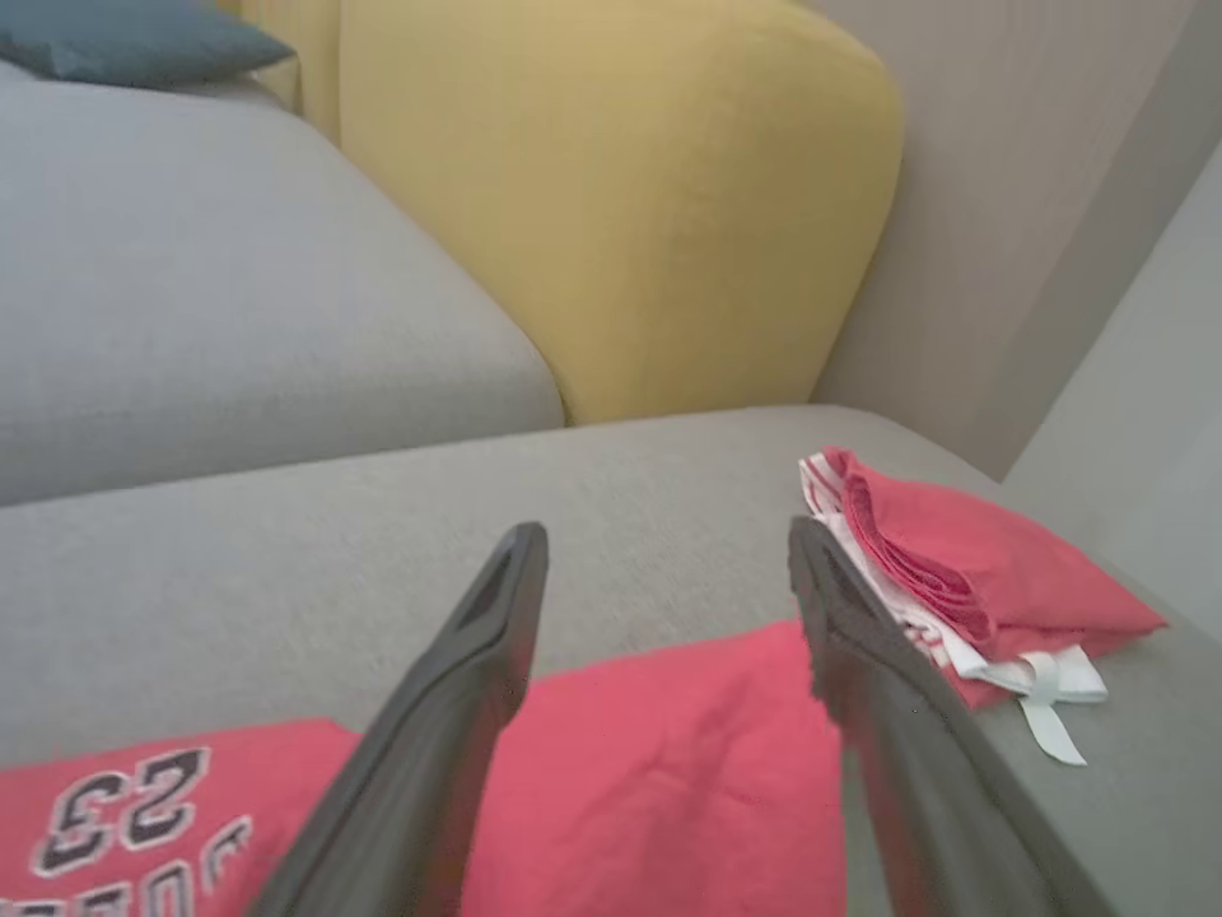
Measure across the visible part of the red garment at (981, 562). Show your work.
Real size: about 19.7 cm
Edges: (842, 449), (1095, 655)
Size in the image = sqrt((1095 - 842)^2 + (655 - 449)^2) = 326 px
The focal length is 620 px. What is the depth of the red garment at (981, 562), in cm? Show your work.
Distance = focal length * real size / size in the image = 620 * 19.7 / 326 = 37.5 cm
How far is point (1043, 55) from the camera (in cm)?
55.4
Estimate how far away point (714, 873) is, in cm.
20.4
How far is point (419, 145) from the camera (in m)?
0.913
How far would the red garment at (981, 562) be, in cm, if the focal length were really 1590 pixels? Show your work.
Distance = focal length * real size / size in the image = 1590 * 19.7 / 326 = 96.1 cm
